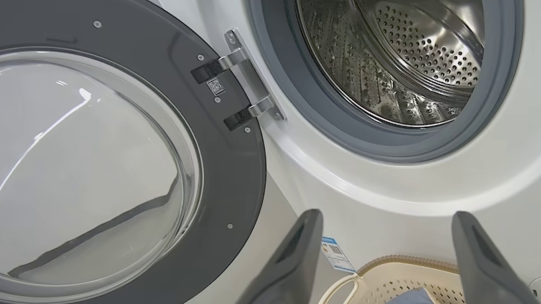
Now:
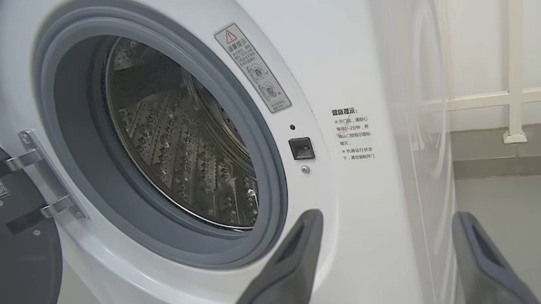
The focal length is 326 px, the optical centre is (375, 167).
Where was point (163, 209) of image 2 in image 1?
[348, 110]
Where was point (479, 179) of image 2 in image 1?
out of view
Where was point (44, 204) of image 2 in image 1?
[249, 104]
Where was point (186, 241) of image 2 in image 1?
[377, 137]
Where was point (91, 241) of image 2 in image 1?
[287, 143]
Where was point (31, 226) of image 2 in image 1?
[243, 123]
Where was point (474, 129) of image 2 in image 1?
out of view
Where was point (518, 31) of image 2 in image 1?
out of view
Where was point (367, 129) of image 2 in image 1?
out of view
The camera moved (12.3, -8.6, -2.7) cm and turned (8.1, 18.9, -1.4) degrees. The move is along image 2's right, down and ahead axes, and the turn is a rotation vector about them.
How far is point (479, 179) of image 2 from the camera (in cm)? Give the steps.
Match in image 1: out of view, so can't triangulate
Depth by eye ≈ 108.7 cm
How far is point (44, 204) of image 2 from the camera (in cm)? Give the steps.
Match in image 1: (249, 104)
Lens distortion: too large to triangulate
Depth by eye ≈ 42.3 cm
